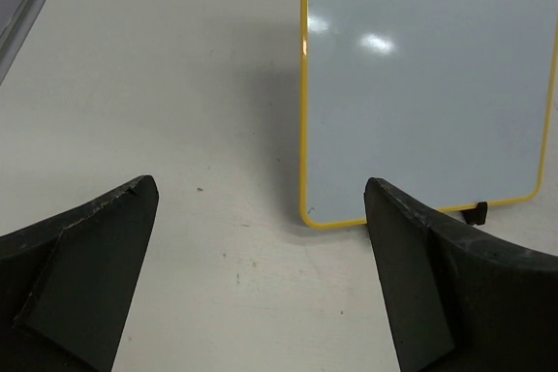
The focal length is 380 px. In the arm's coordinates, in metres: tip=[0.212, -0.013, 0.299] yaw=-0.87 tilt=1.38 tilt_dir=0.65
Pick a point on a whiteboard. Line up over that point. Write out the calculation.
Whiteboard: at (429, 69)
Spot straight below the gripper: (197, 284)
Offset right in the picture: about 0.229 m
Offset up in the picture: about 0.222 m
Picture right, in the arm's axes = (cos(yaw), sin(yaw)) = (cos(-0.87), sin(-0.87)) = (0.645, -0.764)
Picture up, in the arm's axes = (-sin(yaw), cos(yaw)) = (0.764, 0.645)
Move = offset right * picture right + offset up * picture up = 0.229 * (0.645, -0.764) + 0.222 * (0.764, 0.645) = (0.317, -0.032) m
Target = tip + move = (0.212, -0.013) + (0.317, -0.032) = (0.529, -0.045) m
Distance to move = sqrt(0.317^2 + (-0.032)^2) = 0.319 m
Lined up to begin with (within 0.02 m)? 0.319 >= 0.02, so no
